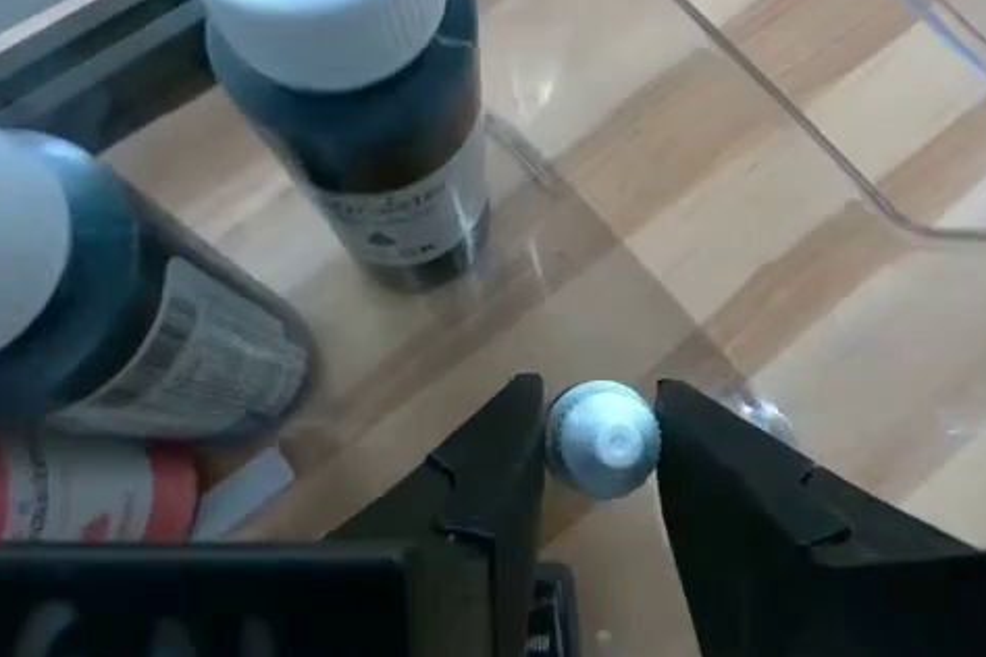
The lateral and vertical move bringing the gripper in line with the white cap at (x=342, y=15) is 34 mm left and 59 mm up.
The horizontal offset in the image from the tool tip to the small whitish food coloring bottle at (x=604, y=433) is 2 mm left.
